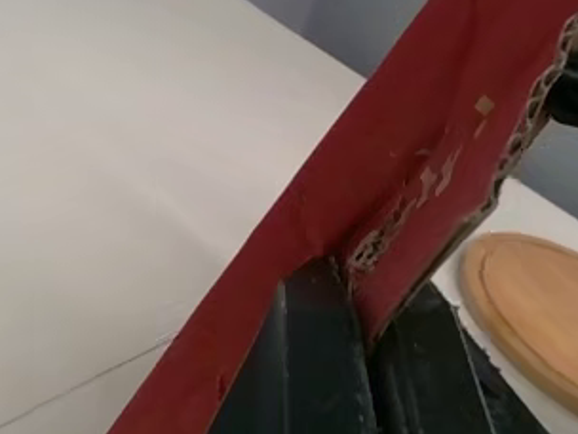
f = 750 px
What's the additional depth of pixel (x=504, y=326) compared with pixel (x=56, y=282)? Measure in mm.

Pixel (x=504, y=326) sits deeper in the scene than pixel (x=56, y=282), by 109mm.

How far is pixel (x=470, y=52) from me, looking through this camera? Measure in mm.

The image puts pixel (x=470, y=52) at a depth of 83mm.

Tell me the distance between pixel (x=255, y=252) and pixel (x=470, y=52). Measure in mm.

The 3D distance between pixel (x=255, y=252) and pixel (x=470, y=52) comes to 41mm.

